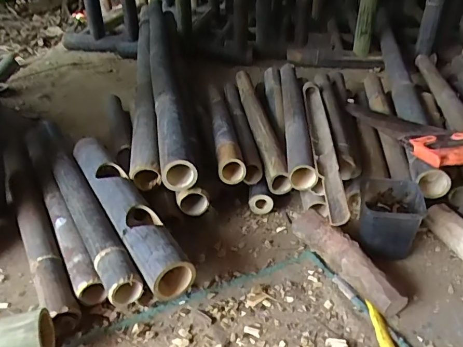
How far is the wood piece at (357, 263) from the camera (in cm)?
77.2
